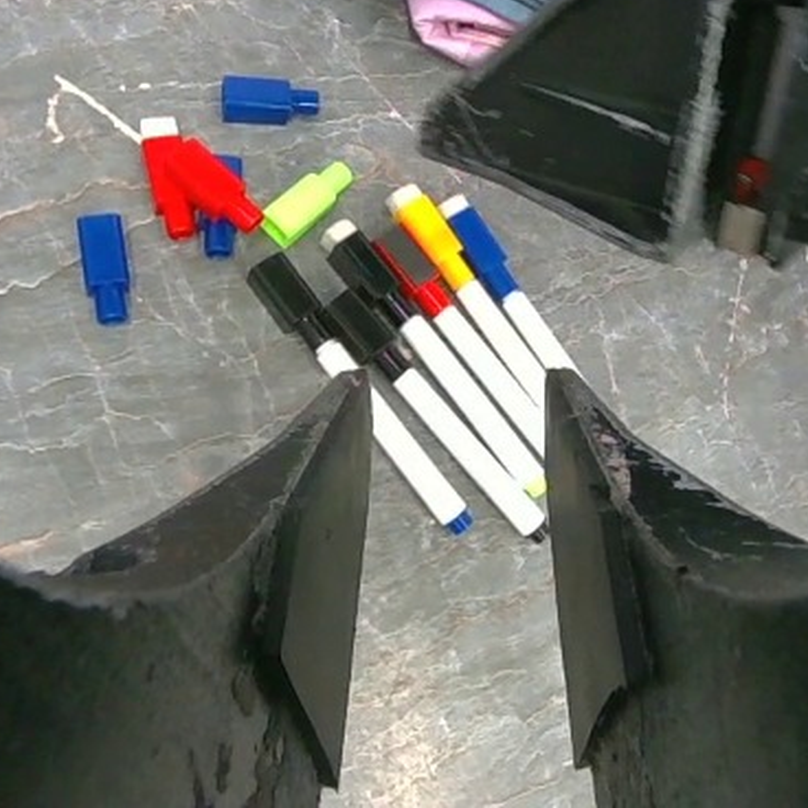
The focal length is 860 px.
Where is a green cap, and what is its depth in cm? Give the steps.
Pixel: (304, 205)
Edges: (268, 236), (346, 164)
Span in pixels = √((346 − 268)² + (236 − 164)²) = 106 px
Physical span ≈ 3.7 cm
Distance from the camera = focal length × physical span ÷ span in pixels = 860 × 3.7 ÷ 106 = 30.0 cm
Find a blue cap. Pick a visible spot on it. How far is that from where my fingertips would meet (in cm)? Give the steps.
Where the fingertips would meet: pixel (456, 390), depth ≈ 14.9 cm
Blue cap: pixel (97, 231), depth ≈ 25.9 cm
Ahead = object depth − fingertip depth = 25.9 − 14.9 = 11.0 cm
Right of the fingertips ≈ -11.1 cm
Down from the fingertips ≈ -3.4 cm
Distance = √(ahead² + right² + down²) = √(11.0² + (-11.1)² + (-3.4)²) = 16.0 cm
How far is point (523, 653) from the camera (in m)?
0.27
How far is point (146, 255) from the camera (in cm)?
27.3
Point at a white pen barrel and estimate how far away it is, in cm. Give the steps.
Pixel: (488, 477)
Edges: (401, 375), (537, 530)
Span in pixels = √((537 − 401)² + (530 − 375)²) = 206 px
Physical span ≈ 6.7 cm
Distance from the camera = focal length × physical span ÷ span in pixels = 860 × 6.7 ÷ 206 = 28.0 cm
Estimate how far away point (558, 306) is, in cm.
31.9
